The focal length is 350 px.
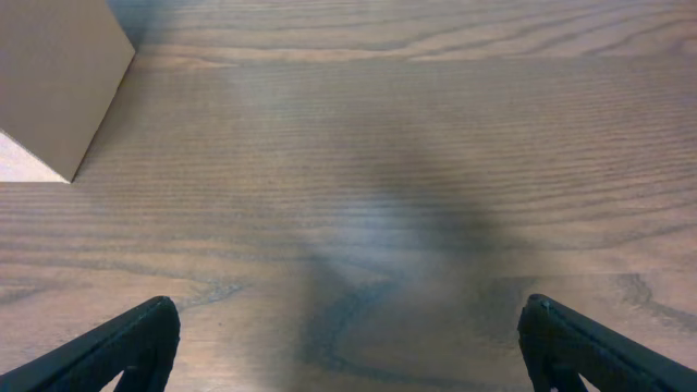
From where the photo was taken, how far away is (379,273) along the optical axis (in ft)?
0.636

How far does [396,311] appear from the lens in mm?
183

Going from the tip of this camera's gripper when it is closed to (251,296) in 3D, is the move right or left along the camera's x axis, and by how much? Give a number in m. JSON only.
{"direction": "left", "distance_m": 0.050}

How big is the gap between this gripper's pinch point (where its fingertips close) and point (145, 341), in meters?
0.048

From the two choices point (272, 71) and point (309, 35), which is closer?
point (272, 71)

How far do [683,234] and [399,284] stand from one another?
16.8 cm

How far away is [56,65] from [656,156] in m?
0.384

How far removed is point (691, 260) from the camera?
0.194 m

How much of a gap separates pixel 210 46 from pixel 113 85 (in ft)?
0.266

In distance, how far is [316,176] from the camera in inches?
8.93

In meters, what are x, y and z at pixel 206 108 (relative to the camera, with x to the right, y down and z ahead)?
(-0.102, -0.064, 0.260)

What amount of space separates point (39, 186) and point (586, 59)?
0.408 meters

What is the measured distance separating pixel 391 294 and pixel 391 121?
12.2 centimetres

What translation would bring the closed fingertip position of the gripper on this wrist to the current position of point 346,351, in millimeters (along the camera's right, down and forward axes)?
(1, 43, 79)

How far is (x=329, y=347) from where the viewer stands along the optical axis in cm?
17.5

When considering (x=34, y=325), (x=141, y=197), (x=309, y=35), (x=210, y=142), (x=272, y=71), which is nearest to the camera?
(x=34, y=325)

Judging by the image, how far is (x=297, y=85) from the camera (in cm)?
27.0

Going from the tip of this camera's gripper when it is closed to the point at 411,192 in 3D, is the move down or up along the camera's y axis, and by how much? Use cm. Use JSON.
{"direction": "up", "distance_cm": 3.6}

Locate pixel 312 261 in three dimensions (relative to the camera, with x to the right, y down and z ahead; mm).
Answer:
(-19, 38, 198)

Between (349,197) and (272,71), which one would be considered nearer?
(349,197)

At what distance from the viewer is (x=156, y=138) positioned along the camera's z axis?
24.6cm

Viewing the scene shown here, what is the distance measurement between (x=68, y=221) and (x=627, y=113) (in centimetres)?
38.0

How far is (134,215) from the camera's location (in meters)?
0.215

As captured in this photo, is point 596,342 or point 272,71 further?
point 272,71

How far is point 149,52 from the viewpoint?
29.4 cm

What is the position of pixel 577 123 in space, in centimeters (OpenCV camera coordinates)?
(16.3, -5.0, 24.6)

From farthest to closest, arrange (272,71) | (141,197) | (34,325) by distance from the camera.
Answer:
(272,71)
(141,197)
(34,325)
